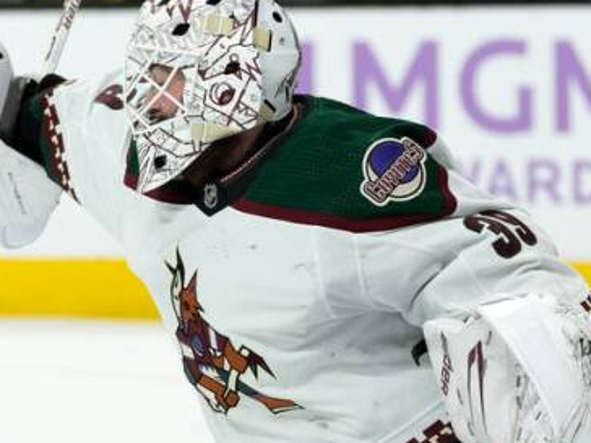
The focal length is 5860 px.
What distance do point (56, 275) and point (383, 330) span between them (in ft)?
32.3

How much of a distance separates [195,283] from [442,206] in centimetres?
38

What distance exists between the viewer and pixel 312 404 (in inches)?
234

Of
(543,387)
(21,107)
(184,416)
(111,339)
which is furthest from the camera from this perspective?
(111,339)

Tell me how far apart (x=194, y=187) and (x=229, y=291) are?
12 centimetres

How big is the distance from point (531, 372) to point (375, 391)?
24.3 inches

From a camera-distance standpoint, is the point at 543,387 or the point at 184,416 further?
the point at 184,416

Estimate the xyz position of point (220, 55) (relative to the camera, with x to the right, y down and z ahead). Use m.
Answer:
(-0.07, -0.16, 5.81)

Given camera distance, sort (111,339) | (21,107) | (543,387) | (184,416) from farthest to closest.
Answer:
(111,339)
(184,416)
(21,107)
(543,387)

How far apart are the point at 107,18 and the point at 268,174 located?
971 centimetres

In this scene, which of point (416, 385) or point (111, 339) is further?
point (111, 339)

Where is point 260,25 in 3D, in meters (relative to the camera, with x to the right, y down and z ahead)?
(-0.04, -0.20, 5.89)

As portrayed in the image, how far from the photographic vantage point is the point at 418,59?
596 inches

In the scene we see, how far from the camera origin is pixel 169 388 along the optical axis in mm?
12916

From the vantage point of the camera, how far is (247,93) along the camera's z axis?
5.83 meters

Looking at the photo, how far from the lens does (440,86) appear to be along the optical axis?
15.1 metres

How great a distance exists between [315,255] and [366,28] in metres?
9.49

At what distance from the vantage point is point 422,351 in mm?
5939

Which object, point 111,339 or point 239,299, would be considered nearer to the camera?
point 239,299

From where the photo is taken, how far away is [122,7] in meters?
15.6

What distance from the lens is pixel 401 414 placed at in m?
5.94

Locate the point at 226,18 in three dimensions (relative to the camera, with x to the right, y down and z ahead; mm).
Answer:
(-69, -202, 5837)

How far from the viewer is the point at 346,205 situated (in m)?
5.76
